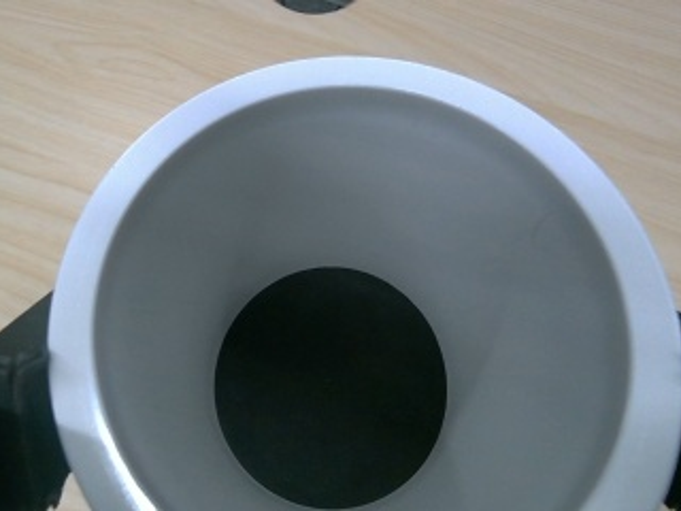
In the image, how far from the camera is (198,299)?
10.3 cm

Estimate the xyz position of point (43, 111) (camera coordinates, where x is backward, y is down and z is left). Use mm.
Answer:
(-190, -63, 130)

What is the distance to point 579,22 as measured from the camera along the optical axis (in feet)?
0.758

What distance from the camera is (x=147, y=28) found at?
21.3cm

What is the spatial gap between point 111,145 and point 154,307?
0.131 meters

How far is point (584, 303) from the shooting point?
3.07 inches

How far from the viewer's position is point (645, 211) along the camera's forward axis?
0.622 feet

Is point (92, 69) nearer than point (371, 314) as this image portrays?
No

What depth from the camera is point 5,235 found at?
0.167 meters

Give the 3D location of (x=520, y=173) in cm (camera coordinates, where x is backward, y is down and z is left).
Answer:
(-8.1, -1.4, -3.0)

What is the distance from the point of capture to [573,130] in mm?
204

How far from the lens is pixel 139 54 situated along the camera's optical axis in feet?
0.677

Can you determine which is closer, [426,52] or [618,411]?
[618,411]

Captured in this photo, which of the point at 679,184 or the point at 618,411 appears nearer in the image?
the point at 618,411

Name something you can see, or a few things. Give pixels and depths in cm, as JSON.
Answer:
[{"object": "cup", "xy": [358, 182], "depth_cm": 9.9}]

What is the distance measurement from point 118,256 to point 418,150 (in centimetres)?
5.7

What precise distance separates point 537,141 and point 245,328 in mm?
97

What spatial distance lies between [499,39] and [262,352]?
0.603 ft
